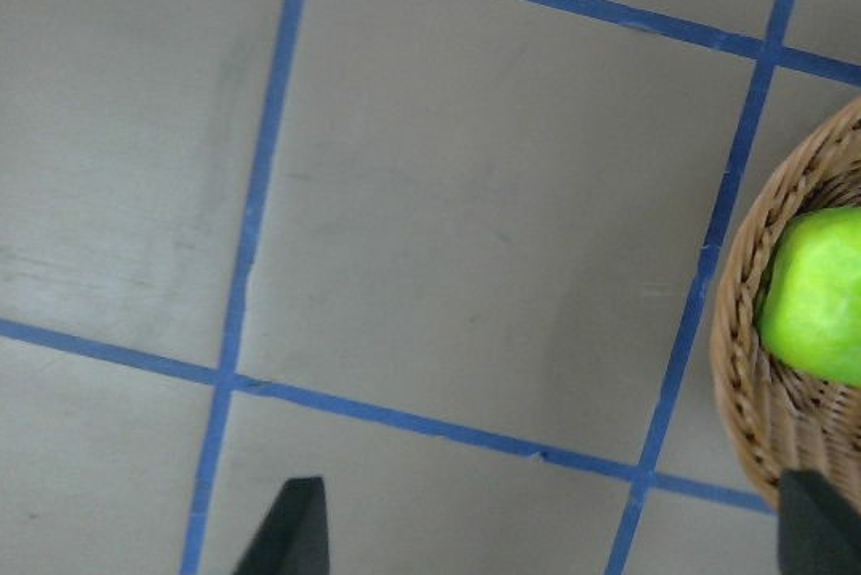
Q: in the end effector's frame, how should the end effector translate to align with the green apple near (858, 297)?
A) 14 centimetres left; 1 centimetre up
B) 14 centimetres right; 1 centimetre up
B
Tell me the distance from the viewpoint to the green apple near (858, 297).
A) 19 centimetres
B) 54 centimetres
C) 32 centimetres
C
